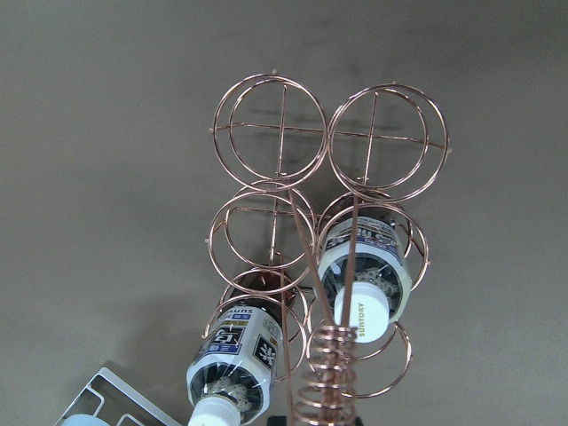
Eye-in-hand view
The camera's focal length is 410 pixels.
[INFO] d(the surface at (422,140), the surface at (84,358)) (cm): 47.1
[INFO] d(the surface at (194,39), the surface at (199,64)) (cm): 2.5
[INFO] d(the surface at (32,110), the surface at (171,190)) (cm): 17.7
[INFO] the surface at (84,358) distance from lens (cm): 50.8
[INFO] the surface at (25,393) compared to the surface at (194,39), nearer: surface at (194,39)
